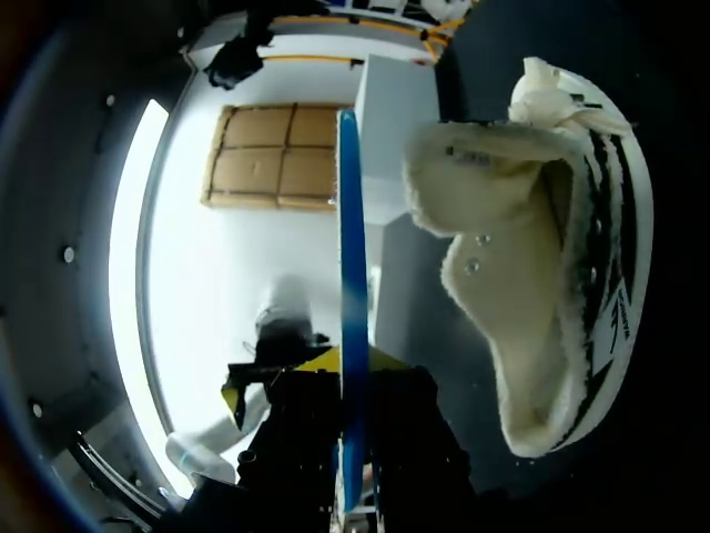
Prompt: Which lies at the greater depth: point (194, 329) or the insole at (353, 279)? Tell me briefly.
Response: Point (194, 329).

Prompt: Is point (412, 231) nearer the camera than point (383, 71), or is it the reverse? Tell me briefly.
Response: Going with point (383, 71).

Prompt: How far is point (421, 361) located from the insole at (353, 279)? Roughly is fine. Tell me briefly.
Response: About 0.35 m, straight-line.

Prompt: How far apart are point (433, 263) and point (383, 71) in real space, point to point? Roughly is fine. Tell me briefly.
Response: Best guess: 0.37 m.

